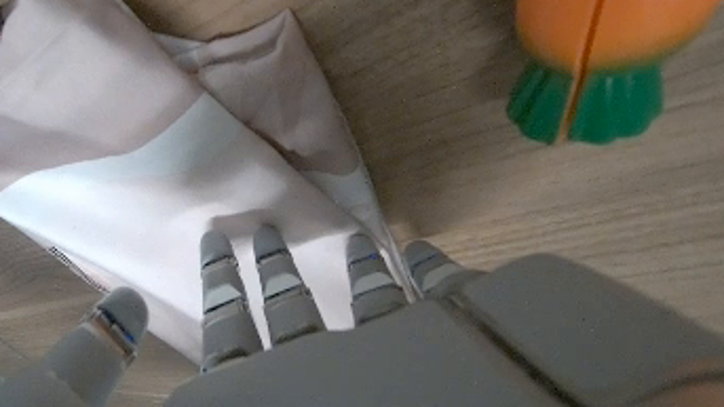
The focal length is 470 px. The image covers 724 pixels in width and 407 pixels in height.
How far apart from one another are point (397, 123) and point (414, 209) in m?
0.044

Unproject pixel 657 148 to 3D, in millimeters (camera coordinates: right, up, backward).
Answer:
(90, 16, -184)

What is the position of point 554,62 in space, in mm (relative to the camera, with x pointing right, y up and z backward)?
(43, 31, -131)

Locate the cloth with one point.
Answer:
(117, 144)

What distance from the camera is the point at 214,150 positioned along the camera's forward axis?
0.158 metres

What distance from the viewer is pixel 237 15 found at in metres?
0.167

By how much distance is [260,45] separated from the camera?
0.167 m

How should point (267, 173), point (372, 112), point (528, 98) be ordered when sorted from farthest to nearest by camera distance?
1. point (372, 112)
2. point (267, 173)
3. point (528, 98)

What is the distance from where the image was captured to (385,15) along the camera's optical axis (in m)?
0.162

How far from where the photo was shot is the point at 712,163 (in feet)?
0.609

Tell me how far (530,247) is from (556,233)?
12 mm

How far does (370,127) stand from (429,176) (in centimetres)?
3.1

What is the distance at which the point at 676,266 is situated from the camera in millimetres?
219

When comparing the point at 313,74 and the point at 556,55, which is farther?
the point at 313,74

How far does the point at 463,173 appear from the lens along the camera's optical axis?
0.666ft

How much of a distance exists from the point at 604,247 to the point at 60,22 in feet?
0.706

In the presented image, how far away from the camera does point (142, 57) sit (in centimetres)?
14.1
